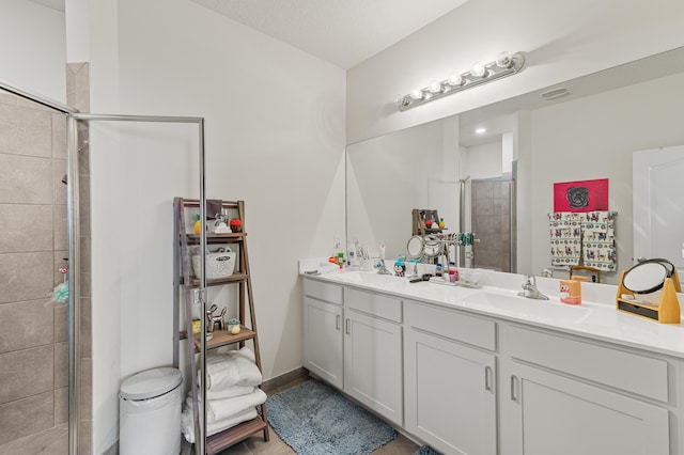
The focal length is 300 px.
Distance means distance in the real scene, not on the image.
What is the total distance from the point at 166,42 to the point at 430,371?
246 cm

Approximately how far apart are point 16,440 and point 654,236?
299 centimetres

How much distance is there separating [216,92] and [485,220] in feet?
6.53

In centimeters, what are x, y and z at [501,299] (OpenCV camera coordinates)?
(90, 41, 171)

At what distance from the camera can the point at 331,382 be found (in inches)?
86.8

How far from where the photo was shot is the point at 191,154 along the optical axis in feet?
5.39

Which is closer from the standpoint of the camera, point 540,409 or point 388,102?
point 540,409

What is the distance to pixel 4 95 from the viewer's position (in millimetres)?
1219

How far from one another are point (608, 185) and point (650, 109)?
0.36 meters

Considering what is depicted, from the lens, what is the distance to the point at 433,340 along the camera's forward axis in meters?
1.58

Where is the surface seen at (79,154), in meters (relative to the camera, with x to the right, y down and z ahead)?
(-1.30, -0.36, 1.49)

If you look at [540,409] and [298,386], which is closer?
[540,409]

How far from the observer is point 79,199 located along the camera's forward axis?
1.48 meters

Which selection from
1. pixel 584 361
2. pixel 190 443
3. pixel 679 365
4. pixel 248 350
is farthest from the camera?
pixel 248 350

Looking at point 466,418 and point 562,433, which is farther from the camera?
point 466,418

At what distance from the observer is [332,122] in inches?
108

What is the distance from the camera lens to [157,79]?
181 cm

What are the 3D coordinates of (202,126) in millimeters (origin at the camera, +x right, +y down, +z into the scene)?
(-704, -510, 1523)

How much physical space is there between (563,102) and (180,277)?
2.25m

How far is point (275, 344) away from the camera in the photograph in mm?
2340

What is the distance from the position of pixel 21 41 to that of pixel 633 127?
3267 millimetres

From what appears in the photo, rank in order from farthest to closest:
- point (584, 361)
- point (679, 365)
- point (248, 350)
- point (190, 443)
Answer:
point (248, 350) → point (190, 443) → point (584, 361) → point (679, 365)

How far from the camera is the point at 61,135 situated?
1441 mm
